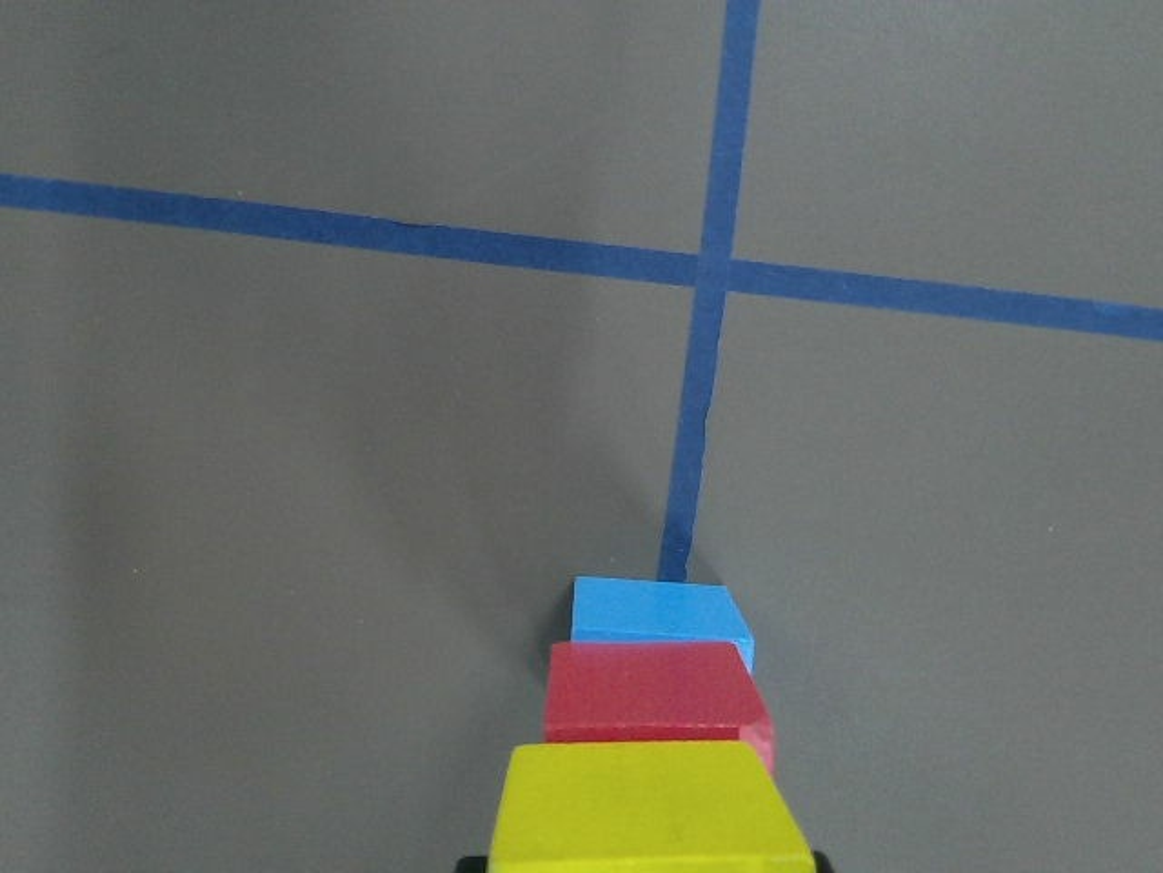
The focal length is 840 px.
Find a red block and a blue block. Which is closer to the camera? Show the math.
Red block: at (615, 692), depth ≈ 19.5 cm
Blue block: at (615, 610), depth ≈ 25.0 cm
Comparison: 19.5 < 25.0
Closer to the camera: red block
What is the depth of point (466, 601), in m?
0.278
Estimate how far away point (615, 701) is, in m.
0.191
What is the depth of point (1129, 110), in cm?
25.7
